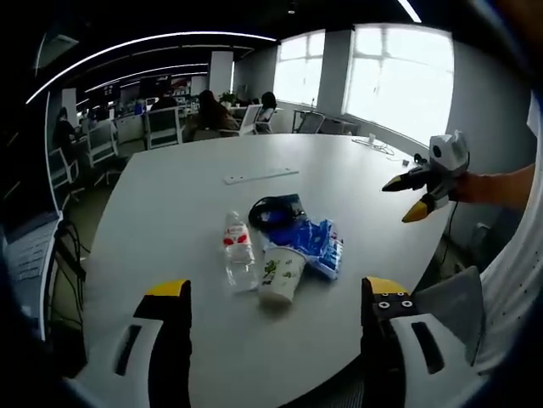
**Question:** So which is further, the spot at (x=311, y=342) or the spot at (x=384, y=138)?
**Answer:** spot at (x=384, y=138)

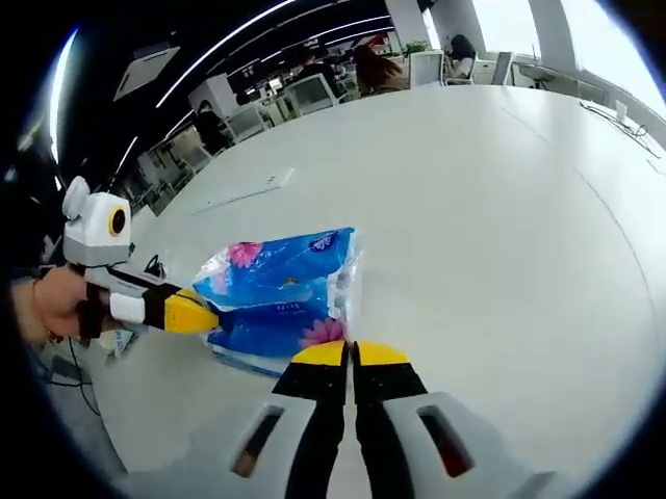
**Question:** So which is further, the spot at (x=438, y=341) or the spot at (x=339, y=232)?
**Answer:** spot at (x=339, y=232)

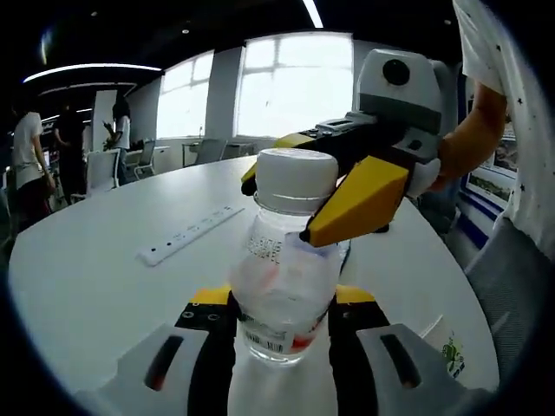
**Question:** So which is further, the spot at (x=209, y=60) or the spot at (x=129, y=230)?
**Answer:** spot at (x=209, y=60)

